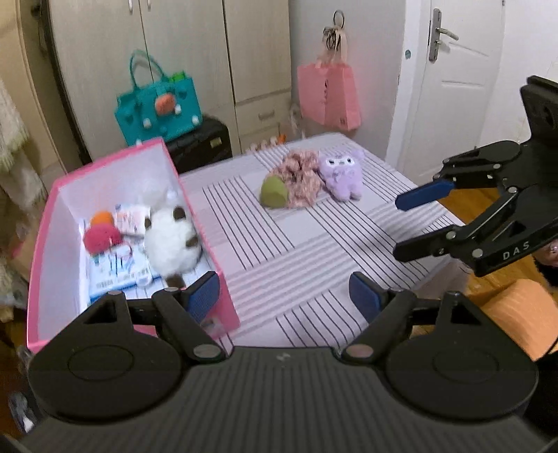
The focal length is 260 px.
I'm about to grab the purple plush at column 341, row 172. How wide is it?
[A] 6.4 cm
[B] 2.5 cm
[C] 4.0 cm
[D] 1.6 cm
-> A
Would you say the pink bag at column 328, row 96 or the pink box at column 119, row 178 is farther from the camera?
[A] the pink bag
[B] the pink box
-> A
